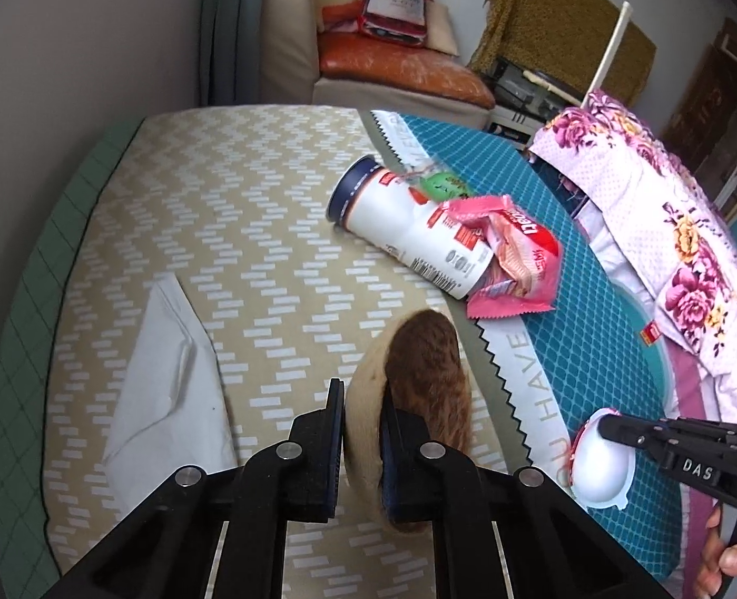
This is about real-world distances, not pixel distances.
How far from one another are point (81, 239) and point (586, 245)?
0.512 meters

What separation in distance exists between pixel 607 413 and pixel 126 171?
47.4cm

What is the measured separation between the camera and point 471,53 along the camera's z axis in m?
1.246

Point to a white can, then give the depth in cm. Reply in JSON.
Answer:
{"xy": [408, 225], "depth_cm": 19.8}

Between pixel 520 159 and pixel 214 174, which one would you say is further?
pixel 520 159

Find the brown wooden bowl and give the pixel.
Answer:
[421, 382]

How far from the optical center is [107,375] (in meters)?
0.140

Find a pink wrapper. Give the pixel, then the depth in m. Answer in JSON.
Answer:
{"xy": [515, 261], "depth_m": 0.197}

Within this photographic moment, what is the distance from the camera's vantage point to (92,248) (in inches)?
7.15

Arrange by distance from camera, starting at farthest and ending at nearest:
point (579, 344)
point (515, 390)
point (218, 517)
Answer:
point (579, 344)
point (515, 390)
point (218, 517)

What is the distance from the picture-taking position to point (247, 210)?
232mm

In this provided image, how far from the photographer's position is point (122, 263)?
0.597ft

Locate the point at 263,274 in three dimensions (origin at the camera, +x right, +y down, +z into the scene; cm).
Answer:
(-6.9, -1.7, 20.4)

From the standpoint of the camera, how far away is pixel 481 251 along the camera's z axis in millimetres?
200

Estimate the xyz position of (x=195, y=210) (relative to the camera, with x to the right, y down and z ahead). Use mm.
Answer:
(-135, -71, 222)

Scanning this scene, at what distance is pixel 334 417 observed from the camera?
0.293 feet

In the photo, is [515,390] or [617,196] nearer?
[515,390]

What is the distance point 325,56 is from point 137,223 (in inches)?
36.75

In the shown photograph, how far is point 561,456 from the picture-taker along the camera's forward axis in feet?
0.572

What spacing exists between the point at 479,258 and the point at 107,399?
243 mm

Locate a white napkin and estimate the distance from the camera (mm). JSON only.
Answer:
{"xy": [168, 382], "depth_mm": 146}
